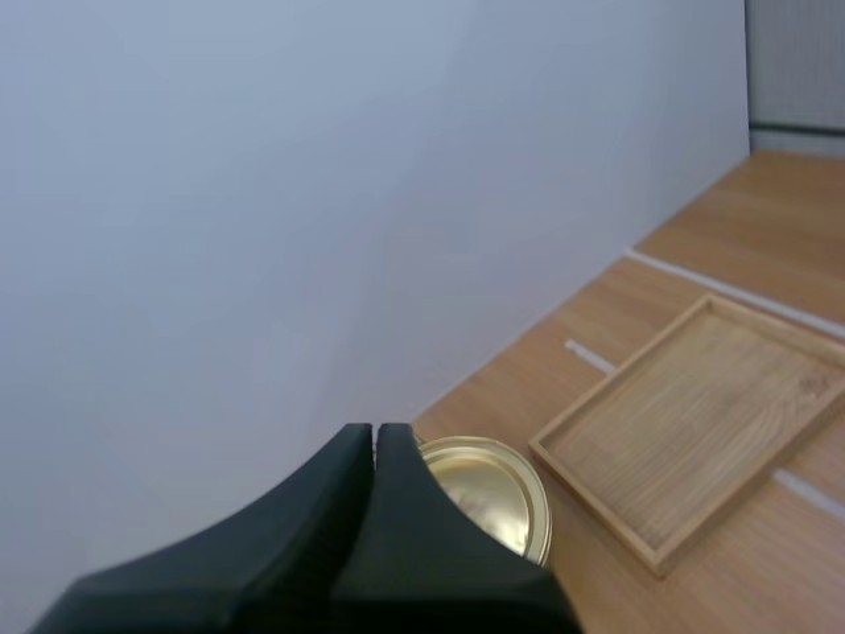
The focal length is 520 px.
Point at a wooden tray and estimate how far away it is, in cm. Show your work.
Location: (676, 436)
Endpoints: (641, 350), (763, 479)
Span in the image = sqrt((763 - 641)**2 + (479 - 350)**2) = 178 px
Actual span ~ 16.4 cm
Depth = focal length * actual span / span in the image = 520 * 16.4 / 178 = 47.9 cm
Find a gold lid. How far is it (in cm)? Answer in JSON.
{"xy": [494, 485], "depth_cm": 43.6}
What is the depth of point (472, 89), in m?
0.50
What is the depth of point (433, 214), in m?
0.53
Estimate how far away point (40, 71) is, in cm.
34.0
